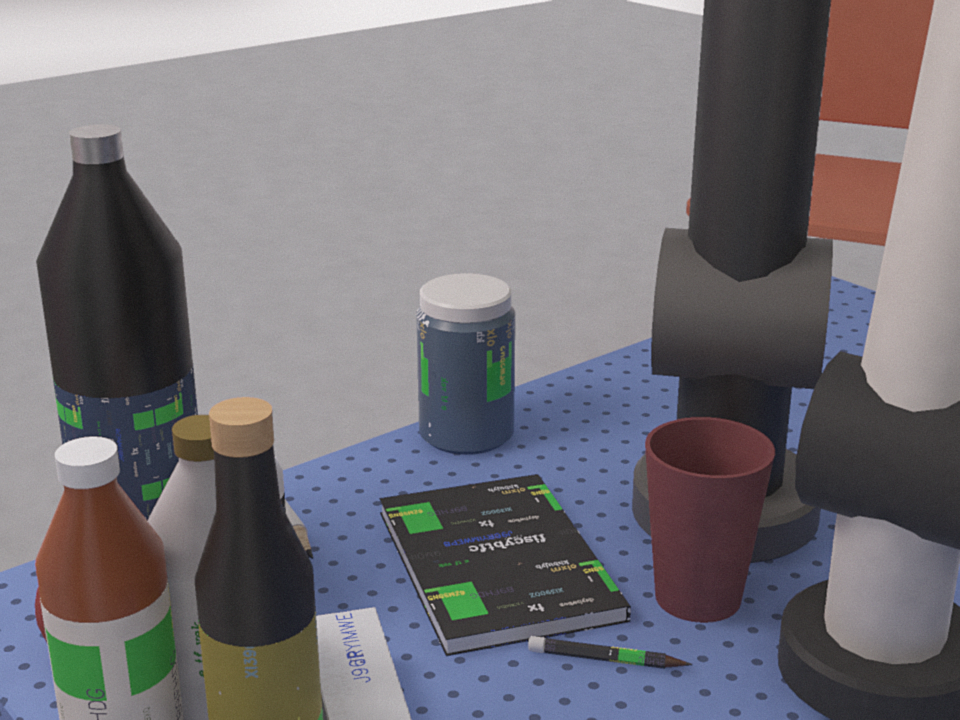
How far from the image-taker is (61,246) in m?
0.824

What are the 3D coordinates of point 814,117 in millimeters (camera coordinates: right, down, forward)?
(213, -154, 881)

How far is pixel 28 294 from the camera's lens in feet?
10.764

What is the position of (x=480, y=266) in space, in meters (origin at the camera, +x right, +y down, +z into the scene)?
(0.001, -0.233, 3.446)

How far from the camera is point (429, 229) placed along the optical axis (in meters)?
3.700

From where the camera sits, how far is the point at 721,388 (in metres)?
0.938

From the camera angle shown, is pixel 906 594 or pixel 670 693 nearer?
pixel 906 594

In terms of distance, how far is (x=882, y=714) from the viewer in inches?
31.02

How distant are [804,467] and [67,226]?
0.452 m

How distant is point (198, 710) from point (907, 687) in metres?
0.400

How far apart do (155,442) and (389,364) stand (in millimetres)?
2046

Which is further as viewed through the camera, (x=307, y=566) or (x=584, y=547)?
(x=584, y=547)

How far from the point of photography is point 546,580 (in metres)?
0.920

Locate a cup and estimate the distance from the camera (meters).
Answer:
(704, 512), 0.854 meters

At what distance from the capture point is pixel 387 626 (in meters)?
0.896

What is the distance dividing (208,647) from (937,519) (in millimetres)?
389

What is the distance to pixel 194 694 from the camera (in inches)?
30.42

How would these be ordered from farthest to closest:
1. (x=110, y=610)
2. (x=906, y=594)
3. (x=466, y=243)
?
(x=466, y=243) > (x=906, y=594) > (x=110, y=610)
